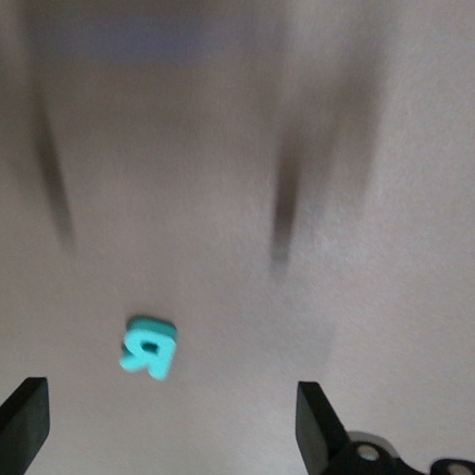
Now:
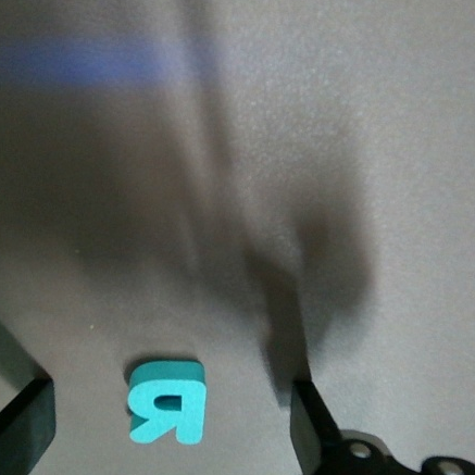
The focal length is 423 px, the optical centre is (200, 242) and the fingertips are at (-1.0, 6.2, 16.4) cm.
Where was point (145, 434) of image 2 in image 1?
[130, 364]
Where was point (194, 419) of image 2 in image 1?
[163, 363]
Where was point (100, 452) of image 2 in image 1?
[96, 368]
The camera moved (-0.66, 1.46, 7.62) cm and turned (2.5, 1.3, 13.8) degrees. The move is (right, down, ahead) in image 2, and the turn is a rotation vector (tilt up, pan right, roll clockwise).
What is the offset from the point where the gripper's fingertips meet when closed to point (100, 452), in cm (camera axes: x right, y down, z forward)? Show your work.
Same point in image 1: (96, 368)
Lens distortion: small
Corrected for the turn = (96, 368) rotated by (-2.5, -1.3, -13.8) degrees = (120, 412)
Disparity in y = 412 - 452 = -40 px
Pixels from centre = 412 - 242 = 170 px
Depth = (focal length × move down - pixels from centre × move ahead) / disparity = (423 × 1.46 - 170 × 7.62) / (-40) = (617.58 - 1295.4) / (-40) = -677.82 / (-40) = 16.9 cm
Right of the camera = (x - centre x) × depth / focal length = (100 - 200) × 16.9 / 423 = -4.0 cm
Down from the camera = (y - centre y) × depth / focal length = (452 - 242) × 16.9 / 423 = 8.4 cm
From the fingertips = (right, down, depth) - fingertips = (-4.0, 8.4, 16.9) - (-1.0, 6.2, 16.4) = (-3.0, 2.2, 0.5) cm
If I closed now, would that point be between the fingertips? no
